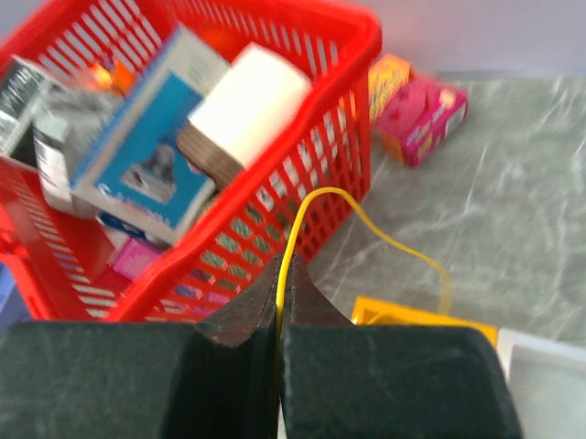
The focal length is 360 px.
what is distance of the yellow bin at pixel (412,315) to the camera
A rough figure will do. The distance from the camera to the yellow bin at pixel (412,315) comes out to 317 mm.
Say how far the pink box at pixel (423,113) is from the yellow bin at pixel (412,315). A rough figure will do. The estimated distance from the yellow bin at pixel (412,315) to the pink box at pixel (423,113) is 258 mm.
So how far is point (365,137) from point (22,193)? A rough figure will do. The straight-line distance between point (365,137) and point (22,193) is 358 mm.
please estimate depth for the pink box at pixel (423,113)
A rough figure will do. From the viewpoint of this photo, the pink box at pixel (423,113) is 447 mm away.
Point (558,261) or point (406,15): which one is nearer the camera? Of point (406,15) and point (558,261), the one nearer the lens is point (558,261).
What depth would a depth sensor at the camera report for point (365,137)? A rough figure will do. The range from the camera to point (365,137) is 356 mm.
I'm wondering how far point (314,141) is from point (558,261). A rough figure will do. The 3D distance between point (558,261) and point (314,141) comes to 286 mm.
